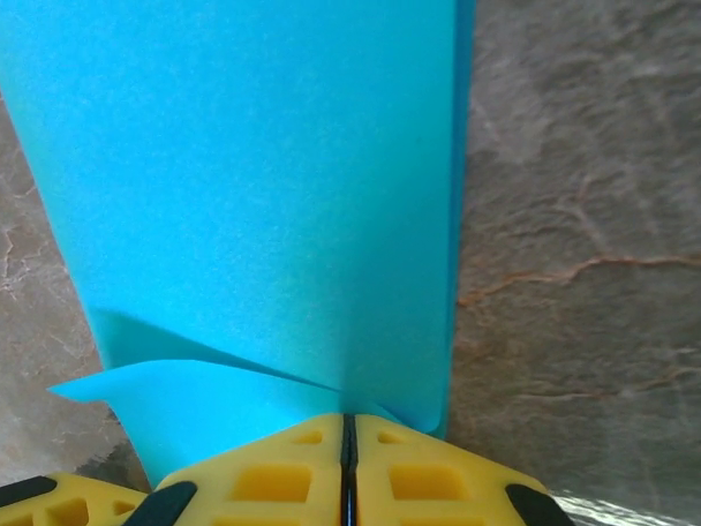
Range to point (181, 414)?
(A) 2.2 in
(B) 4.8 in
B
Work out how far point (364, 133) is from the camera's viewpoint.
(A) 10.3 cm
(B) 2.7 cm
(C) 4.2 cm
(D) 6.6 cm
D
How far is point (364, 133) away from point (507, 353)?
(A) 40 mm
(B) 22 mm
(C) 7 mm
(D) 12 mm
A
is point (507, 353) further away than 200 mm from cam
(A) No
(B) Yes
A
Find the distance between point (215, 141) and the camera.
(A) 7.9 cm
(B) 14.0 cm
A
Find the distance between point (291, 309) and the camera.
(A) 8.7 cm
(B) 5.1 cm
A
